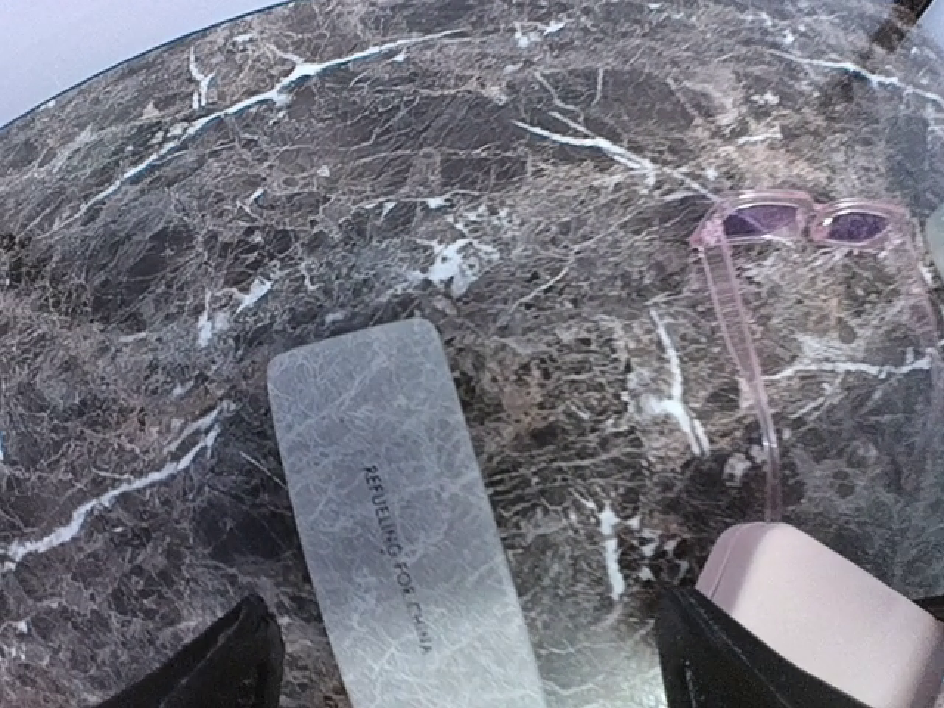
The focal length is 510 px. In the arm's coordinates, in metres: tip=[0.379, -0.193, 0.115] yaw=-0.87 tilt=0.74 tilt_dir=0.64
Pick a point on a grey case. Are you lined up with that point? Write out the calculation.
Grey case: at (404, 553)
Where the gripper would land if lowered straight down: (459, 584)
Gap right in the picture ~ -0.018 m
Gap up in the picture ~ 0.010 m
Picture right, in the arm's axes = (cos(yaw), sin(yaw)) = (cos(-0.87), sin(-0.87)) = (0.645, -0.764)
Picture up, in the arm's axes = (-sin(yaw), cos(yaw)) = (0.764, 0.645)
Move = gap right * picture right + gap up * picture up = -0.018 * (0.645, -0.764) + 0.010 * (0.764, 0.645) = (-0.004, 0.020) m
New position = tip + move = (0.379, -0.193) + (-0.004, 0.020) = (0.375, -0.173) m
Length of the move = sqrt((-0.004)**2 + 0.020**2) = 0.02040 m
Lined up (within 0.02 m)? 0.02040 >= 0.02, so no
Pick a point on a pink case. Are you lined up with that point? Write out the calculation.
Pink case: at (834, 620)
Where the gripper would land if lowered straight down: (459, 584)
Gap right in the picture ~ 0.135 m
Gap up in the picture ~ -0.030 m
Picture right, in the arm's axes = (cos(yaw), sin(yaw)) = (cos(-0.87), sin(-0.87)) = (0.645, -0.764)
Picture up, in the arm's axes = (-sin(yaw), cos(yaw)) = (0.764, 0.645)
Move = gap right * picture right + gap up * picture up = 0.135 * (0.645, -0.764) + (-0.030) * (0.764, 0.645) = (0.064, -0.122) m
New position = tip + move = (0.379, -0.193) + (0.064, -0.122) = (0.443, -0.315) m
Length of the move = sqrt(0.064**2 + (-0.122)**2) = 0.138 m
Lined up (within 0.02 m)? 0.138 >= 0.02, so no
